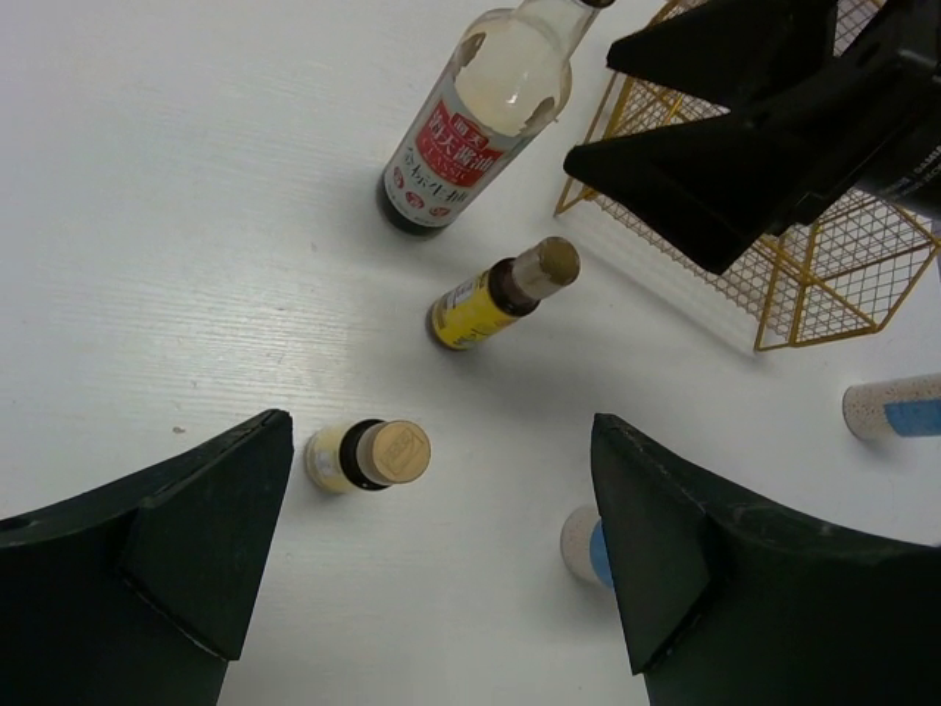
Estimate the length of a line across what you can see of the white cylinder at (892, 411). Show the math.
Physical span ≈ 5.4 cm
Opposite edges: (891, 381), (894, 435)
Span in pixels = √((894 - 891)² + (435 - 381)²) = 54 px
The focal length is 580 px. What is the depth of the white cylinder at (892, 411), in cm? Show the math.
Distance from the camera = focal length · physical span / span in pixels = 580 · 5.4 / 54 = 58.0 cm
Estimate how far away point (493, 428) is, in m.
0.442
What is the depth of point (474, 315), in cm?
37.1
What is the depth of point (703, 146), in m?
0.210
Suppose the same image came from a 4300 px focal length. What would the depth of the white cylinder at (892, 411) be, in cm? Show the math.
Distance from the camera = focal length · physical span / span in pixels = 4300 · 5.4 / 54 = 430.0 cm
